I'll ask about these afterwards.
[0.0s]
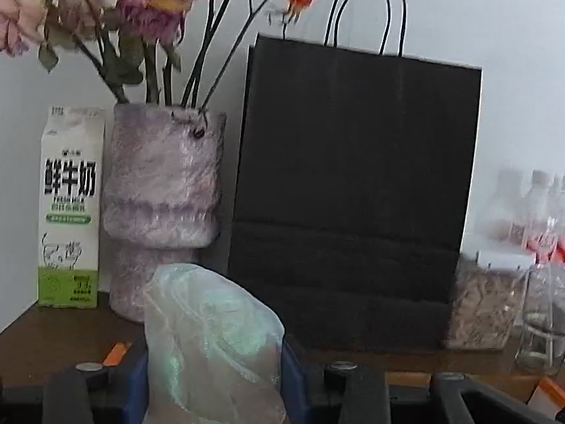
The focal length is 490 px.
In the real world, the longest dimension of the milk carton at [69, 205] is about 23.6 centimetres.
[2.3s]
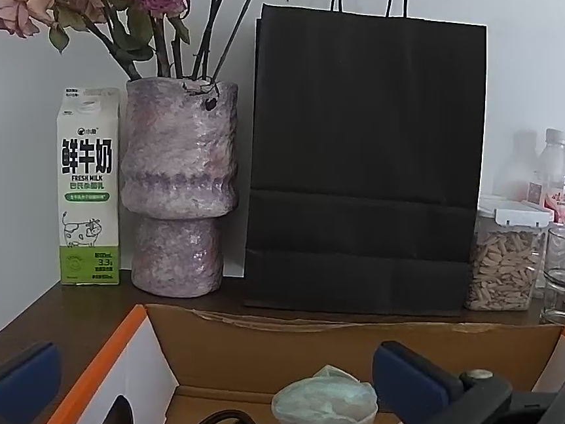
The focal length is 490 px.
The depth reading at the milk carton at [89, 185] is 54.8 centimetres.
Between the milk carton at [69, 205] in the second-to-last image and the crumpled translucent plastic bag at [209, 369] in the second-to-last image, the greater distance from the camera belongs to the milk carton.
